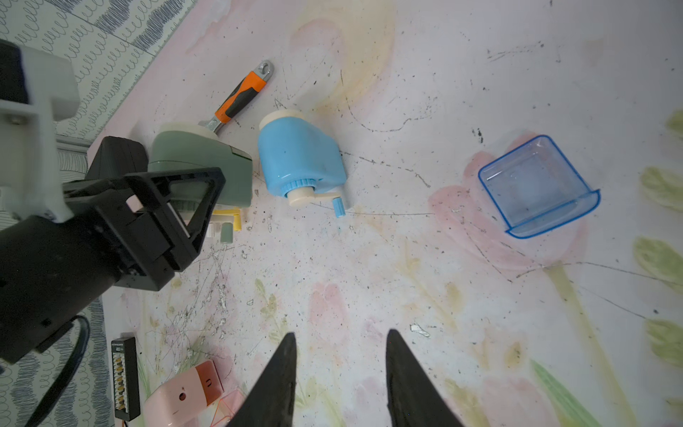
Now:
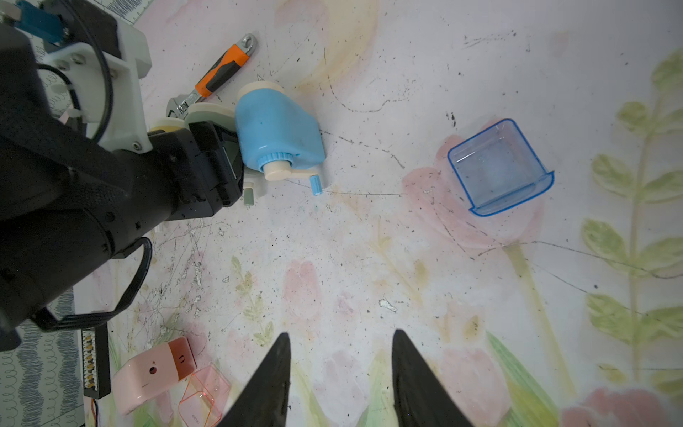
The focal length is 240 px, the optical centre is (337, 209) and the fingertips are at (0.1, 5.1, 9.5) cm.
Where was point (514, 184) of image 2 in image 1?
[552, 201]
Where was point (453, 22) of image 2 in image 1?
[473, 37]
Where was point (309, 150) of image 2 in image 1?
[331, 174]
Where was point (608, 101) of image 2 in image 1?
[654, 111]
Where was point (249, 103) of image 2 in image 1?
[272, 133]
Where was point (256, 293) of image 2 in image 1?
[281, 316]
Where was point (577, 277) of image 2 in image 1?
[632, 300]
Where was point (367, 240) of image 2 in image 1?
[394, 262]
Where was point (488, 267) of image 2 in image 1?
[528, 289]
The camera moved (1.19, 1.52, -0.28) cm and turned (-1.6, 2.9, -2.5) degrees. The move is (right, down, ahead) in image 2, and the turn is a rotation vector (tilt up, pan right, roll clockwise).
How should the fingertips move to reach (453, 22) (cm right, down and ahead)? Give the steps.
In image 1: (473, 37)
Lens distortion: small, but non-square pixels can throw off triangulation
Estimated depth: about 22.0 cm
Right of the camera: about 10.6 cm
Down from the camera: about -16.0 cm
Offset = (right, down, depth) - fingertips = (10.6, -16.0, 22.0) - (0.1, 5.1, 9.5) = (10.5, -21.1, 12.5) cm
If I closed now, would that point be between the fingertips? no
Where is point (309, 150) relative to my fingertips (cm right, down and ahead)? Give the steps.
In image 1: (331, 174)
Lens distortion: small, but non-square pixels can throw off triangulation
Estimated depth: about 24.2 cm
Right of the camera: about -2.9 cm
Down from the camera: about -5.5 cm
Offset = (right, down, depth) - fingertips = (-2.9, -5.5, 24.2) - (0.1, 5.1, 9.5) = (-3.0, -10.6, 14.7) cm
If I closed now, would that point be between the fingertips? no
